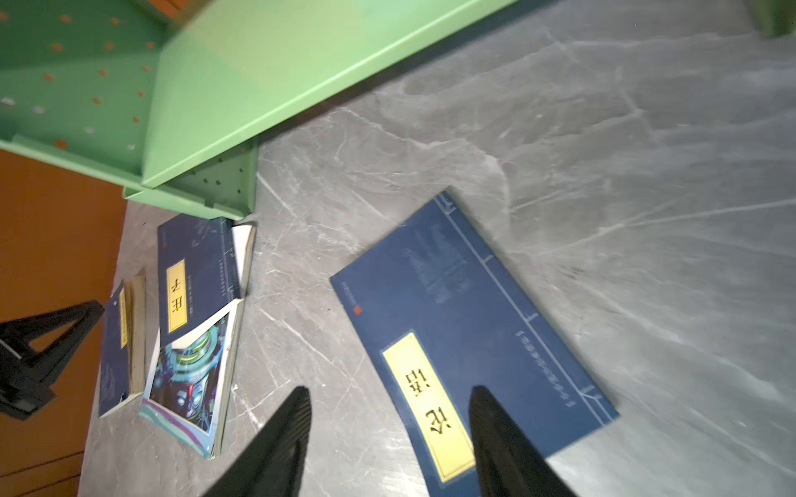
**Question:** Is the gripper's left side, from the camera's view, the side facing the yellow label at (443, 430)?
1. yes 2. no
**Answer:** 2. no

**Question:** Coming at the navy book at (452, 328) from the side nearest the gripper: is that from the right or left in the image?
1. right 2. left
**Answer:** 2. left

